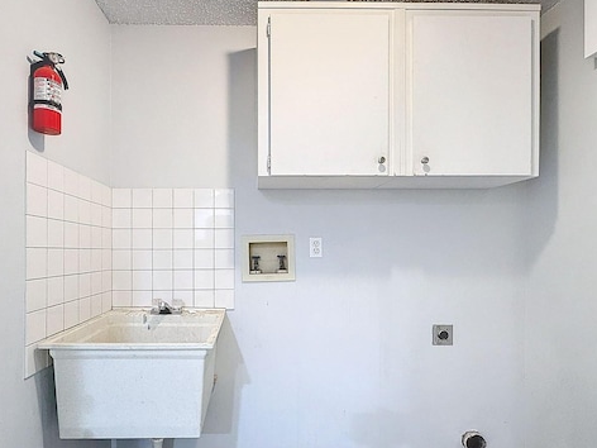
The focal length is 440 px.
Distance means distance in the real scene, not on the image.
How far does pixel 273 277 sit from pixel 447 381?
3.51ft

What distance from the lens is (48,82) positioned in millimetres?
1384

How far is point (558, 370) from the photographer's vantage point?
7.13 feet

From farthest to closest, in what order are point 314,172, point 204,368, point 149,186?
point 149,186, point 314,172, point 204,368

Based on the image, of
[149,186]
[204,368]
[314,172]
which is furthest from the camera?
[149,186]

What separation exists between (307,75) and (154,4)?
0.84m

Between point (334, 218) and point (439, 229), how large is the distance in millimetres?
561

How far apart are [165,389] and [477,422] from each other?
1730 mm

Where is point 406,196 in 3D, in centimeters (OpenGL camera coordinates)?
(56, 14, -239)

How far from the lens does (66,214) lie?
1.65 metres

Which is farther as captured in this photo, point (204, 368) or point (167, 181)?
point (167, 181)

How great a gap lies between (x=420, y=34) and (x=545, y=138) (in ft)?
2.80

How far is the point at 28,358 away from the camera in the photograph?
134cm

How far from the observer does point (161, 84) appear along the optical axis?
2.27m

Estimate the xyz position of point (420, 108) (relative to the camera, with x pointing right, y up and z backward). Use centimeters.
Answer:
(51, 48, -194)

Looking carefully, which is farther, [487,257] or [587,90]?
[487,257]

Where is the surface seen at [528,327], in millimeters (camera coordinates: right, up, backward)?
(1194, -545, -2406)

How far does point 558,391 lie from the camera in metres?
2.17

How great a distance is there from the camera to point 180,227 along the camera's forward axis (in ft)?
7.37

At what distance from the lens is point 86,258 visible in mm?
1848

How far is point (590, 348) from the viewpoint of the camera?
199 centimetres

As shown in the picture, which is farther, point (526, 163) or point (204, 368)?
point (526, 163)

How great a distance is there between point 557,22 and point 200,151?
181 cm
